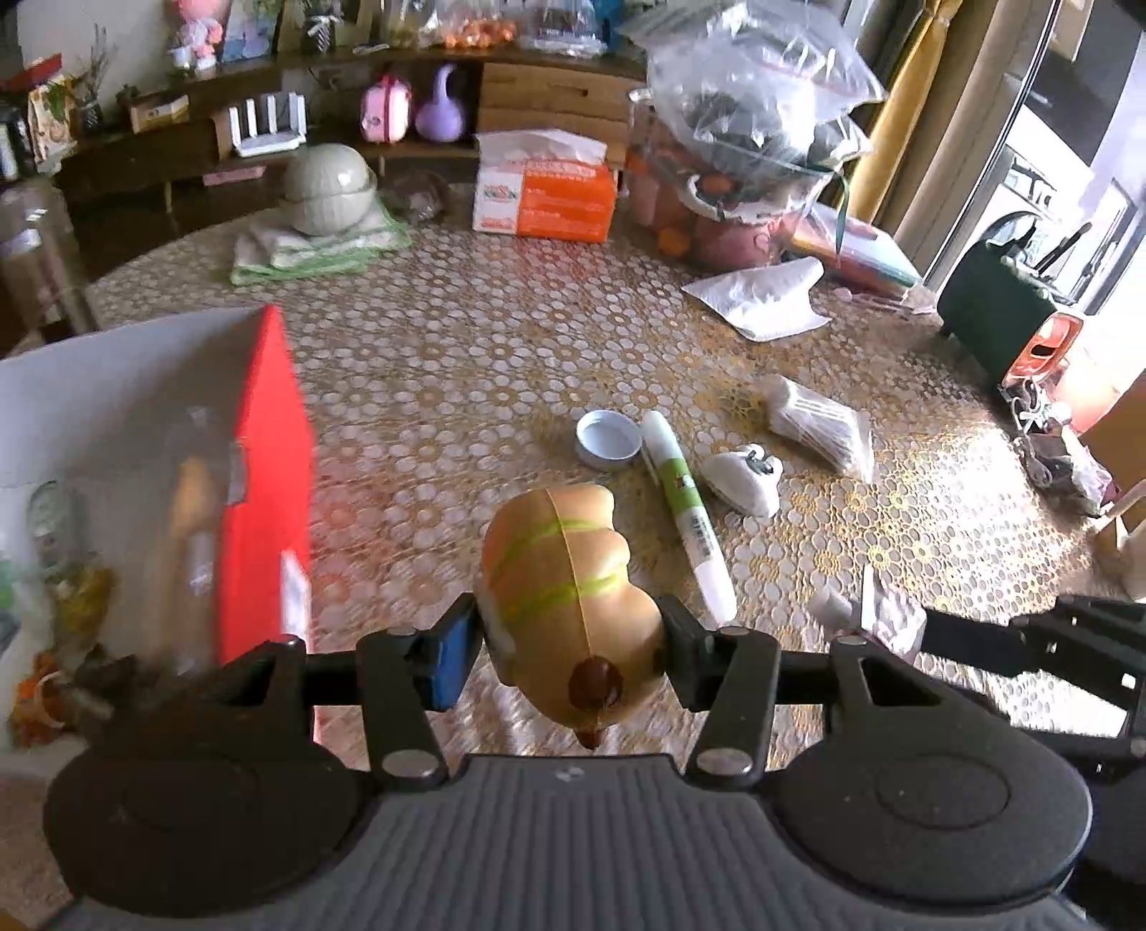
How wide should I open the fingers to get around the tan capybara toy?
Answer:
Around 1.5 inches across.
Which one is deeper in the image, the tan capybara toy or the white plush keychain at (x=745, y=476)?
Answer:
Farther: the white plush keychain
